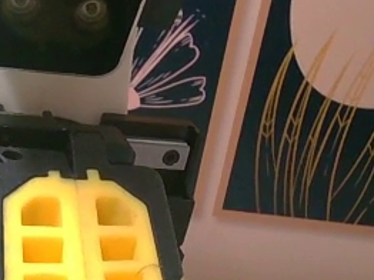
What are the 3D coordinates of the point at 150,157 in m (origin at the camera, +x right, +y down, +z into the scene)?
(-0.013, 0.006, 0.192)

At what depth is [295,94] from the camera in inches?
30.06

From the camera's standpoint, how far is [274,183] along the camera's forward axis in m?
0.787

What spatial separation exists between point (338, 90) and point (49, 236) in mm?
688

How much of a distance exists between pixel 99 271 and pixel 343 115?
2.282 ft

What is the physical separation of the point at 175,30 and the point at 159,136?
0.527 meters

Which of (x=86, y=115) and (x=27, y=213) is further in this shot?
(x=86, y=115)

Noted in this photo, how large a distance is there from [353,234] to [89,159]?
0.736m

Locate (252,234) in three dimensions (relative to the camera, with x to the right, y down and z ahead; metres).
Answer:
(0.088, 0.132, 0.795)

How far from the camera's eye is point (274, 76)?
2.461 ft

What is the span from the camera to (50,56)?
15.8 cm

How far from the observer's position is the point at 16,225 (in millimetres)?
130

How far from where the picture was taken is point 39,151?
6.28 inches

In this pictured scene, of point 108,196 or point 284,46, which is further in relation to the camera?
point 284,46

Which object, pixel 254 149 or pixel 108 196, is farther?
pixel 254 149

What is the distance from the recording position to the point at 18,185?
14.1 centimetres

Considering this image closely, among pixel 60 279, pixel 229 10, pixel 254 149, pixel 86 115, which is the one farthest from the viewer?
pixel 254 149

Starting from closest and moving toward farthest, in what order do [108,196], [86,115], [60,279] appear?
[60,279] → [108,196] → [86,115]

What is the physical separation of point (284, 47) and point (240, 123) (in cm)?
10.6

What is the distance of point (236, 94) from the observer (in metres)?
0.744

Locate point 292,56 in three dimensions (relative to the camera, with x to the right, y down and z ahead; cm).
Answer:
(12.7, -10.2, 74.9)

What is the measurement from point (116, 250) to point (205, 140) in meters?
0.613

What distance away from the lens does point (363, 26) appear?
0.762 metres
